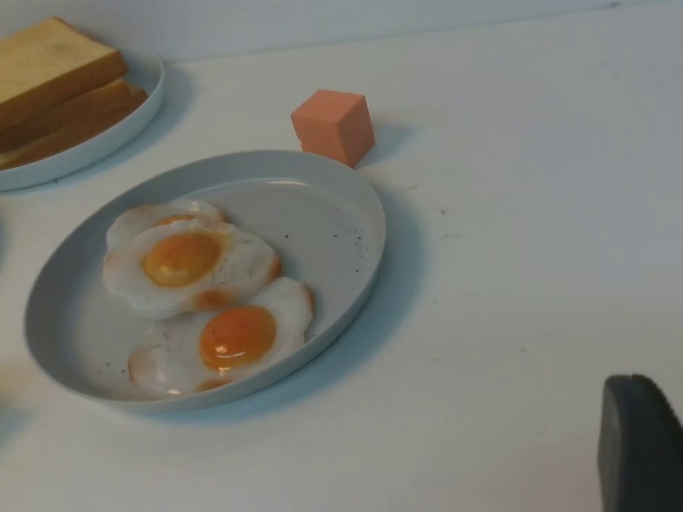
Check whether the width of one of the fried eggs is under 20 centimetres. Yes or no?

yes

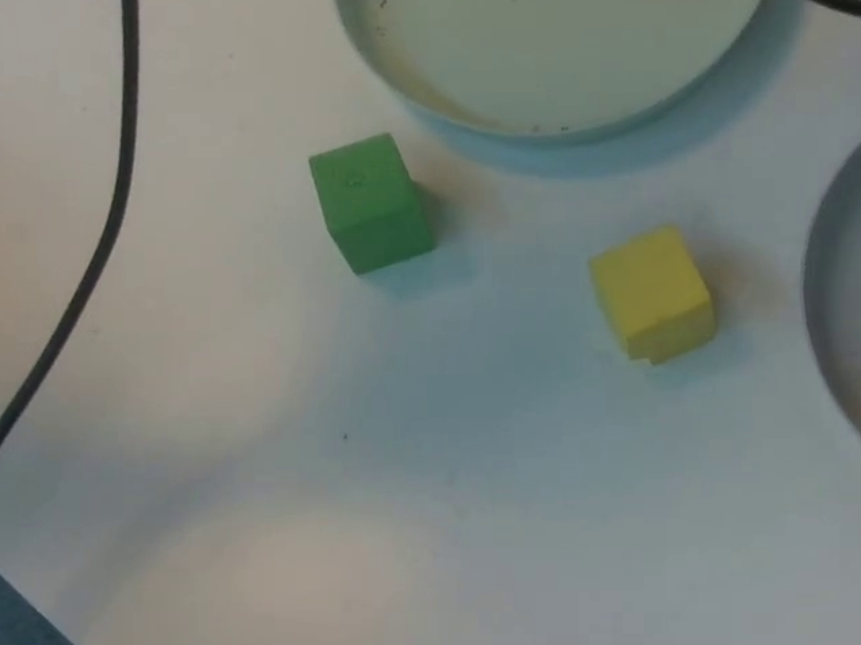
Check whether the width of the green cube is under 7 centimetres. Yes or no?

yes

